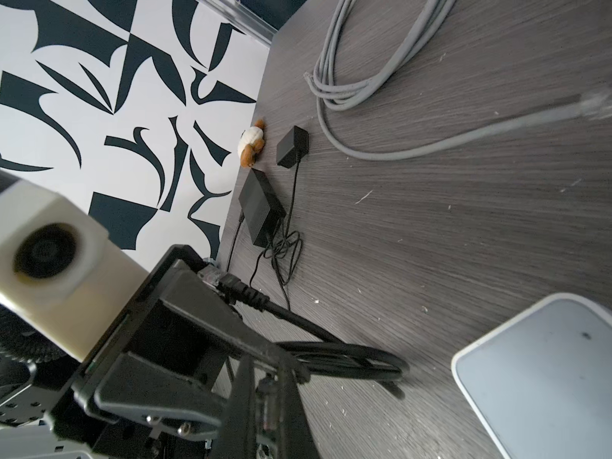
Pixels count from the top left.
Q1. Depth-wise, how much farther is the spot at pixel <551, 335> than the spot at pixel <281, 444>?
A1. 0.066 m.

Q2. Could you estimate how far the spot at pixel <139, 444> is from the camera?
A2. 0.128 m.

Q3. Tell me the distance between the camera and the spot at pixel <44, 280>.
A3. 0.081 m.

Q4. From where the camera is, is the spot at pixel <347, 131> the more distant one compared to the spot at pixel <151, 351>?
A4. Yes.

Q5. Under 0.22 m from the camera, the spot at pixel <356, 75>?
A5. No.

Q6. Length of the straight line joining the spot at pixel <44, 280> and the spot at pixel <151, 351>?
A6. 0.060 m.

